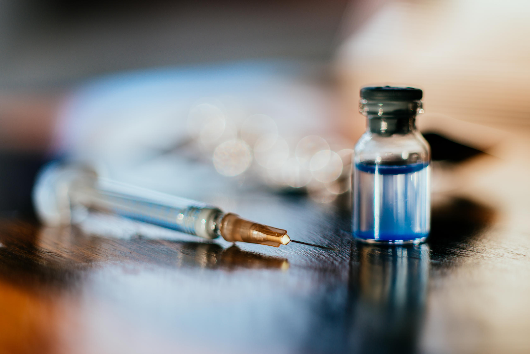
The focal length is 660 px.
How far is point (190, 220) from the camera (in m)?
0.154
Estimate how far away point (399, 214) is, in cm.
14.7
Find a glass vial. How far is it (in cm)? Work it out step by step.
Location: (391, 170)
Edges: (391, 87), (391, 243)
Span in the image = 243 - 87 = 156 px
Real span ≈ 3.5 cm
Depth = focal length · real span / span in the image = 660 · 3.5 / 156 = 14.8 cm
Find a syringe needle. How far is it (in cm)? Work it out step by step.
Location: (314, 245)
Edges: (290, 240), (338, 250)
Span in the image = √((338 - 290)² + (250 - 240)²) = 49 px
Real span ≈ 1.1 cm
Depth = focal length · real span / span in the image = 660 · 1.1 / 49 = 14.8 cm
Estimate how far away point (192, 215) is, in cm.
15.4
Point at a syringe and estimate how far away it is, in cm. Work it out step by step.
Location: (141, 207)
Edges: (35, 186), (327, 247)
Span in the image = √((327 - 35)² + (247 - 186)²) = 298 px
Real span ≈ 7.8 cm
Depth = focal length · real span / span in the image = 660 · 7.8 / 298 = 17.3 cm
